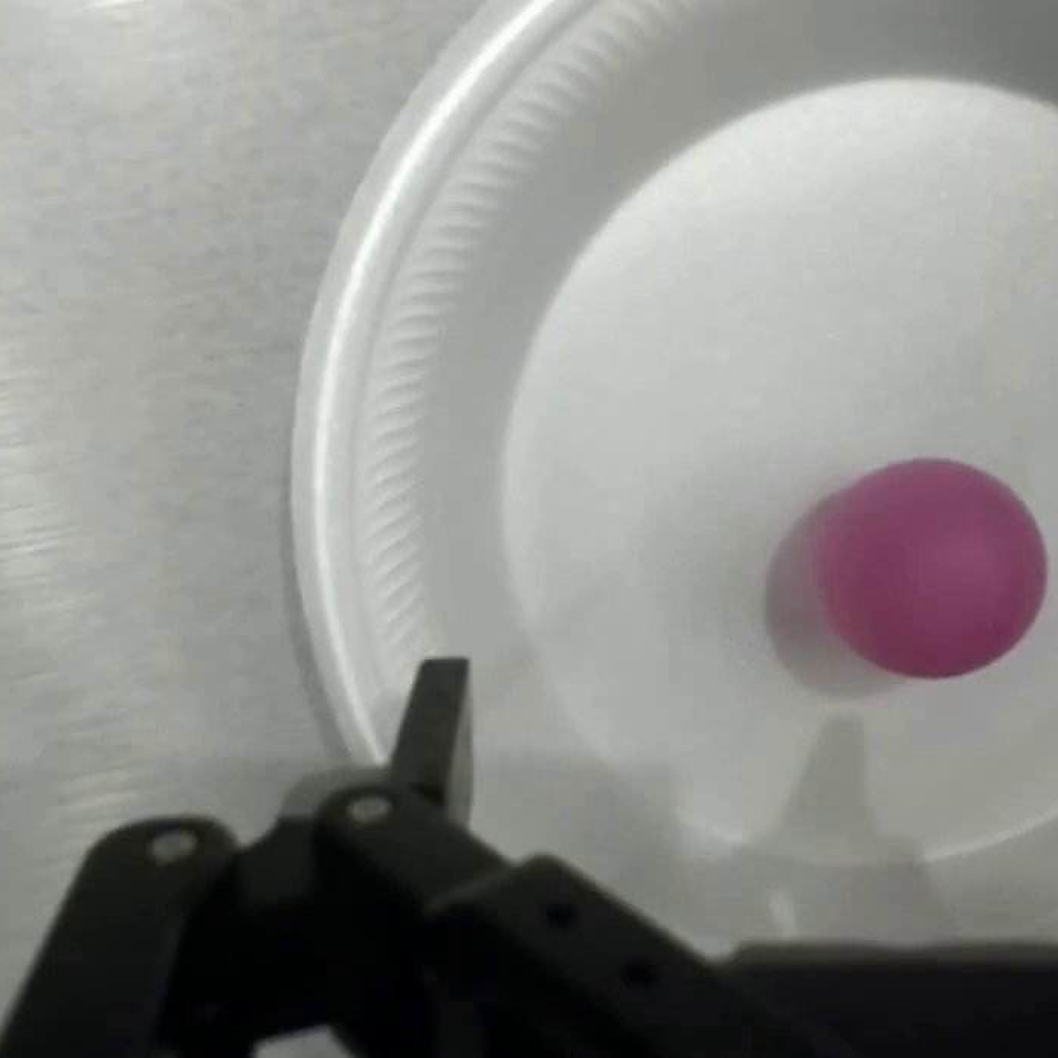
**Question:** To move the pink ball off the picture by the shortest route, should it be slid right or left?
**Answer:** right

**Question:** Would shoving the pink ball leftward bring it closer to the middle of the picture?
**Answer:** yes

